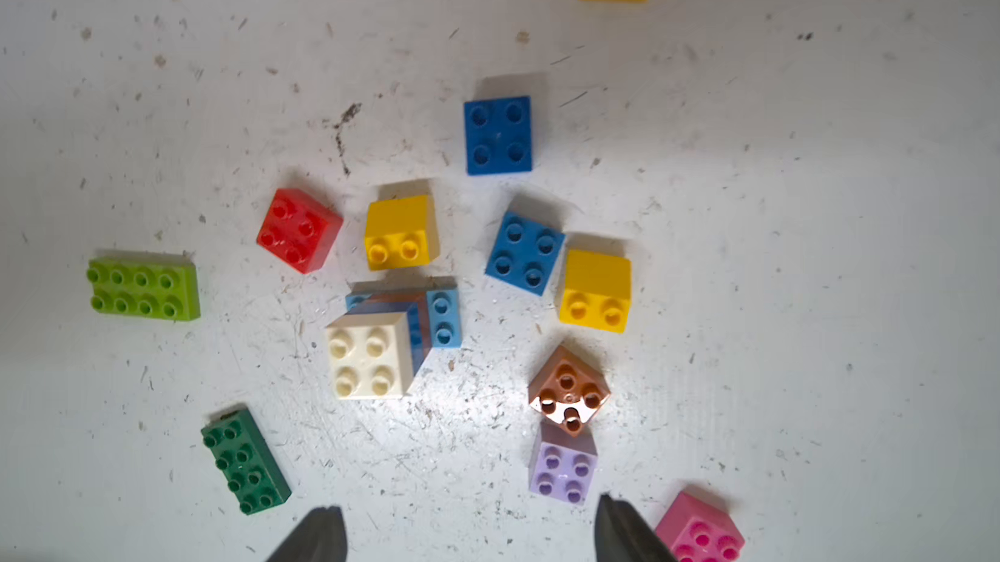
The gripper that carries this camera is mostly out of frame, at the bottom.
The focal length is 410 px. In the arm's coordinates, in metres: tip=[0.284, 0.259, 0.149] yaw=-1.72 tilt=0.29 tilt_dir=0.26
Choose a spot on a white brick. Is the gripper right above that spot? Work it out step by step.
White brick: at (368, 354)
Where the gripper would land: (494, 342)
Gap right in the picture ≈ -0.050 m
Gap up in the picture ≈ 0.014 m, after correcting for the viewing angle (in raw pixels, the point is below the landing spot)
Picture right, in the arm's axes = (cos(yaw), sin(yaw)) = (cos(-1.72), sin(-1.72)) = (-0.149, -0.989)
Picture up, in the arm's axes = (-sin(yaw), cos(yaw)) = (0.989, -0.149)
Move = gap right × picture right + gap up × picture up = -0.050 × (-0.149, -0.989) + 0.014 × (0.989, -0.149) = (0.021, 0.047) m
Goal = tip + move = (0.284, 0.259) + (0.021, 0.047) = (0.305, 0.306) m
Distance to move = √(0.021² + 0.047²) = 0.051 m
Lined up (within 0.02 m)? 0.051 ≥ 0.02, so no
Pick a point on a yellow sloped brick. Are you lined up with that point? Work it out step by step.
Yellow sloped brick: at (400, 233)
Where the gripper would land: (494, 342)
Gap right in the picture ≈ -0.045 m
Gap up in the picture ≈ 0.059 m
Picture right, in the arm's axes = (cos(yaw), sin(yaw)) = (cos(-1.72), sin(-1.72)) = (-0.149, -0.989)
Picture up, in the arm's axes = (-sin(yaw), cos(yaw)) = (0.989, -0.149)
Move = gap right × picture right + gap up × picture up = -0.045 × (-0.149, -0.989) + 0.059 × (0.989, -0.149) = (0.065, 0.036) m
Goal = tip + move = (0.284, 0.259) + (0.065, 0.036) = (0.349, 0.295) m
Distance to move = √(0.065² + 0.036²) = 0.074 m
Lined up (within 0.02 m)? 0.074 ≥ 0.02, so no
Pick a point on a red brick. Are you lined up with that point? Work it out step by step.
Red brick: at (298, 231)
Where the gripper would land: (494, 342)
Gap right in the picture ≈ -0.101 m
Gap up in the picture ≈ 0.059 m
Picture right, in the arm's axes = (cos(yaw), sin(yaw)) = (cos(-1.72), sin(-1.72)) = (-0.149, -0.989)
Picture up, in the arm's axes = (-sin(yaw), cos(yaw)) = (0.989, -0.149)
Move = gap right × picture right + gap up × picture up = -0.101 × (-0.149, -0.989) + 0.059 × (0.989, -0.149) = (0.073, 0.091) m
Goal = tip + move = (0.284, 0.259) + (0.073, 0.091) = (0.357, 0.350) m
Distance to move = √(0.073² + 0.091²) = 0.117 m
Lined up (within 0.02 m)? 0.117 ≥ 0.02, so no
